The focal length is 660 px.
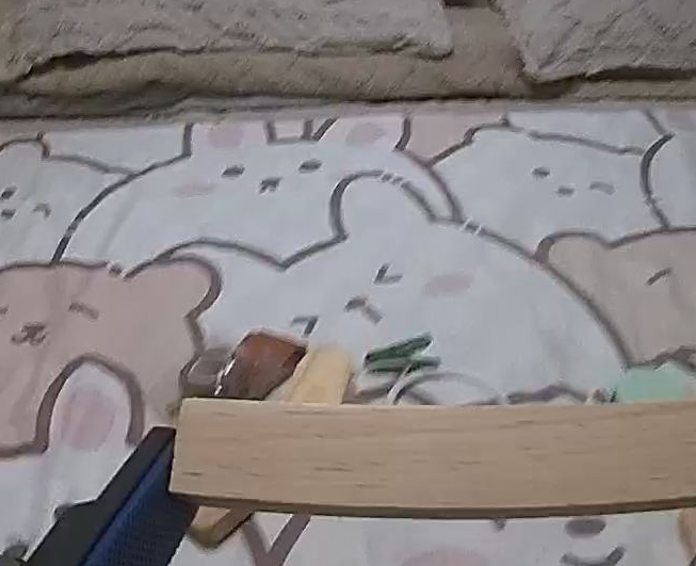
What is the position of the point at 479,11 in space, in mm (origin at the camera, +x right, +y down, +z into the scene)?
(200, -434, 970)

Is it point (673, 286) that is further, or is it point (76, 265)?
point (76, 265)

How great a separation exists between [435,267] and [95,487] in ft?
1.078

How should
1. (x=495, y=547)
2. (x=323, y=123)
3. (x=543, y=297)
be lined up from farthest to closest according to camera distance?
(x=323, y=123), (x=543, y=297), (x=495, y=547)

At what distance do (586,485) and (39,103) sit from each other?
2.998 ft

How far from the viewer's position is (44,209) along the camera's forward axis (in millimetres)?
658

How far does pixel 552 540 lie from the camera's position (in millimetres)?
339

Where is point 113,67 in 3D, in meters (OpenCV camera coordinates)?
(-0.327, -0.283, 0.820)

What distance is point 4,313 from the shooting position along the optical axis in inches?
20.79

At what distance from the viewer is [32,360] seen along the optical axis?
48.1 cm

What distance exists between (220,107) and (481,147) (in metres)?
0.356

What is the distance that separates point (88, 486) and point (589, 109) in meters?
0.758

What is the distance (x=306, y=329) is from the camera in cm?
50.8

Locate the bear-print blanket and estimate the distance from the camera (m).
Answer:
(35,267), 0.579 m

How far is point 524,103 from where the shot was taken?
85.4 cm

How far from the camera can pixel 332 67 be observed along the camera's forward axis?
0.856m

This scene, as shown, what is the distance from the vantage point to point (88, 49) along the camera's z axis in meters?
0.805

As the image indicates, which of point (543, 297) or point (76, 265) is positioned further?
point (76, 265)

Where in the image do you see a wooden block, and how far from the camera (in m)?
[458, 457], 0.101 m
